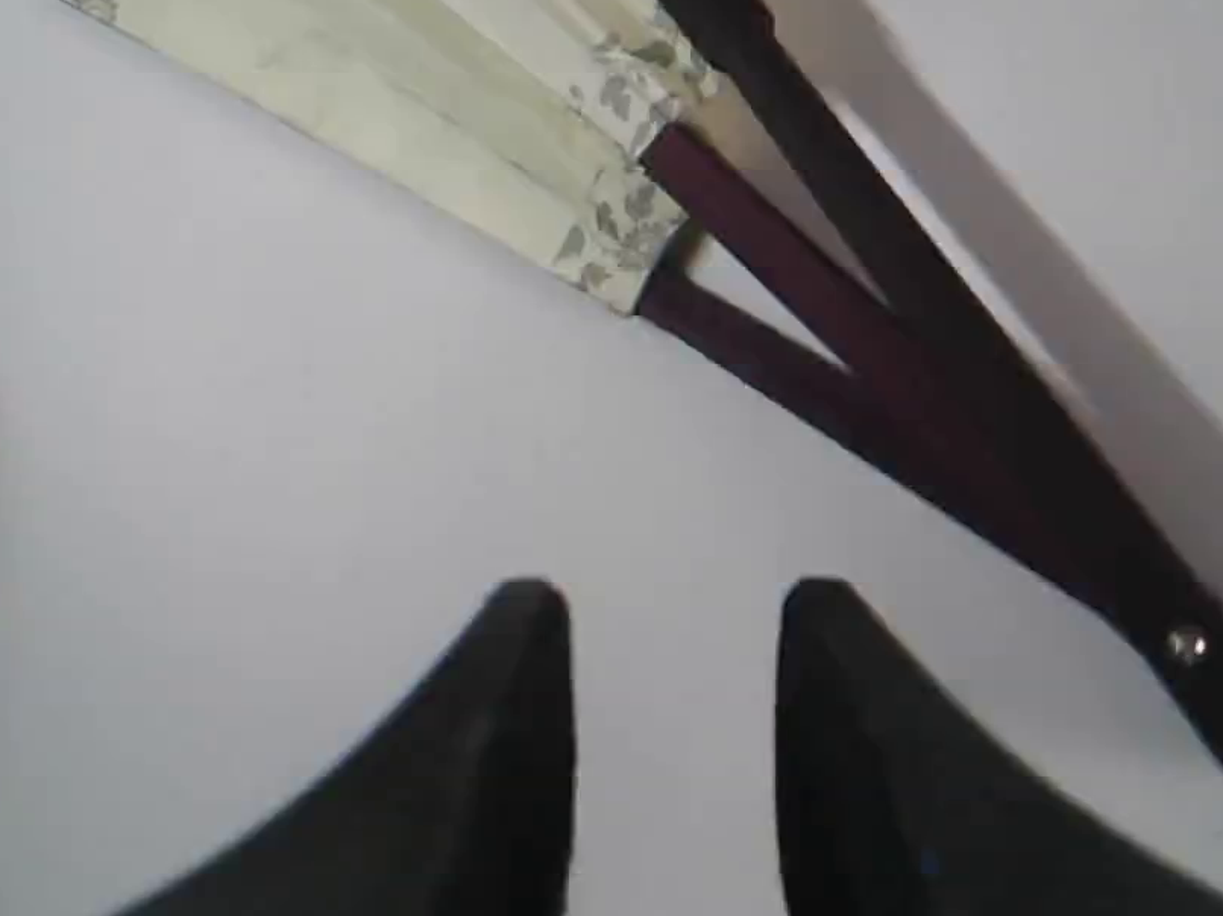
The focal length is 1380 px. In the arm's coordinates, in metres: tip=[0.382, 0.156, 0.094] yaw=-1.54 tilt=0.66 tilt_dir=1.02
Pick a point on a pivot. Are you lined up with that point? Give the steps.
Pivot: pixel (1185, 645)
Spot straight below the gripper: (1016, 553)
Gap right in the image ≈ 0.028 m
Gap up in the image ≈ -0.006 m
Image right, in the arm's axes = (cos(yaw), sin(yaw)) = (cos(-1.54), sin(-1.54)) = (0.031, -1.000)
Image up, in the arm's axes = (-sin(yaw), cos(yaw)) = (1.000, 0.031)
Move = gap right × image right + gap up × image up = 0.028 × (0.031, -1.000) + (-0.006) × (1.000, 0.031) = (-0.005, -0.028) m
Goal = tip + move = (0.382, 0.156) + (-0.005, -0.028) = (0.377, 0.128) m
Distance to move = √((-0.005)² + (-0.028)²) = 0.028 m
Lined up (within 0.02 m)? 0.028 ≥ 0.02, so no
